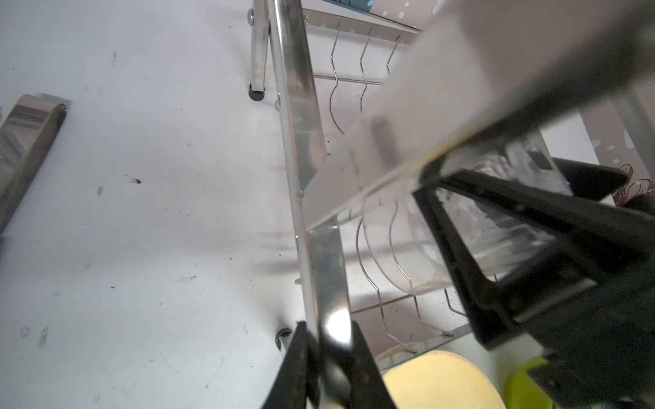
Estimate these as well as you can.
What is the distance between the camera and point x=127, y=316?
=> 0.166 m
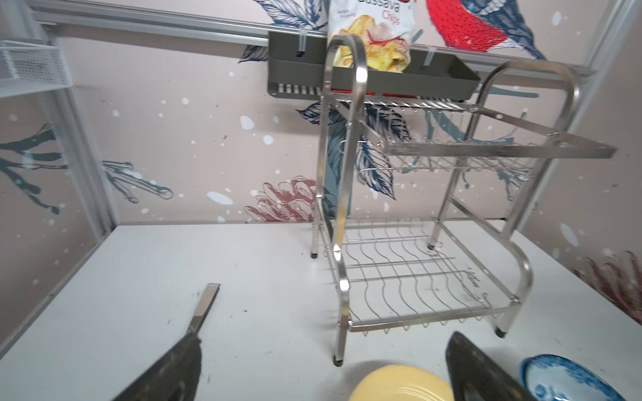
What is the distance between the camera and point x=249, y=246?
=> 0.592 m
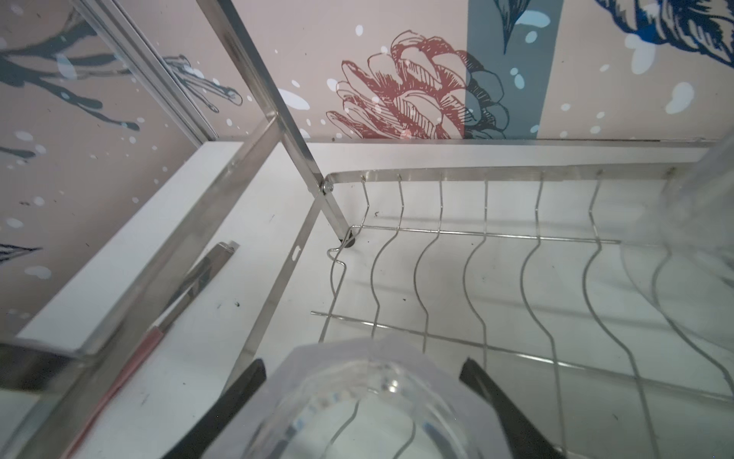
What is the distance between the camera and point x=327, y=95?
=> 0.405 m
